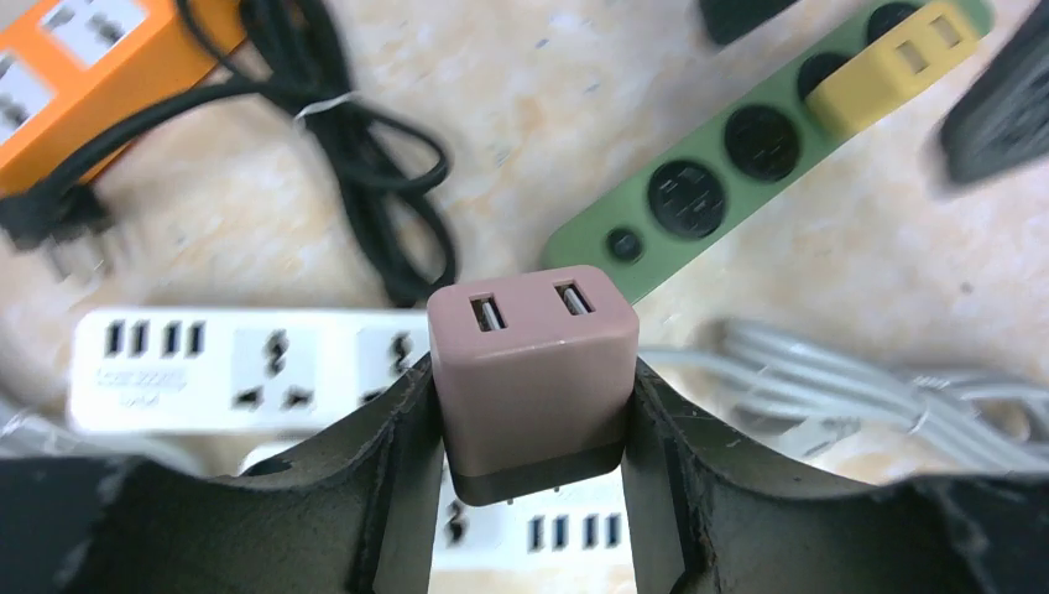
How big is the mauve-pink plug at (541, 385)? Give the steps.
Actual span: about 4.7 cm
Edge pixels: (523, 275), (558, 484)
Span in the image = sqrt((558 - 523)^2 + (484 - 275)^2) = 212 px
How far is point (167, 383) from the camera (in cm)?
20.8
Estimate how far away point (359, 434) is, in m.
0.088
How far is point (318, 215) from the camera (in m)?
0.251
